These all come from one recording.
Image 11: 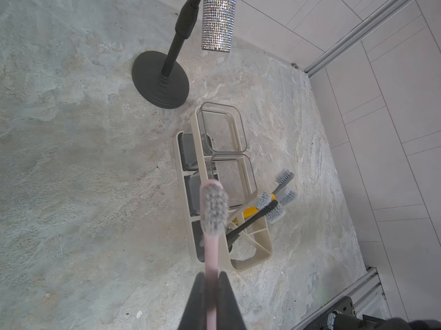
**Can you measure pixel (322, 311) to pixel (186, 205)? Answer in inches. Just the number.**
16.3

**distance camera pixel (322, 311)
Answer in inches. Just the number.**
17.1

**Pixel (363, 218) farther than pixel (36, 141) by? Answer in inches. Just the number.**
16.3

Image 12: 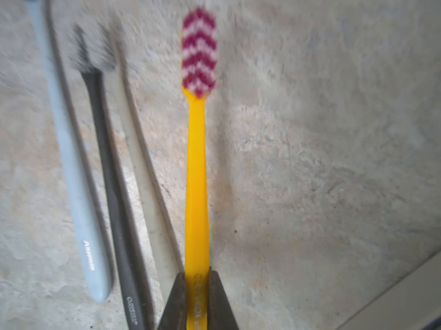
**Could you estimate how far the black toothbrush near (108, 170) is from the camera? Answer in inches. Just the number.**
4.1

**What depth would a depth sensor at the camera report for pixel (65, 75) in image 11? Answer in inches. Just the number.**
11.0

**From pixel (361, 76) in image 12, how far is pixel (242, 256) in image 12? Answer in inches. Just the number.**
4.4

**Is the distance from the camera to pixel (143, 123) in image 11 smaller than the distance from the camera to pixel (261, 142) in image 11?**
yes

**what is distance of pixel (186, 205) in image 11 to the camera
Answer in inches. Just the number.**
12.3

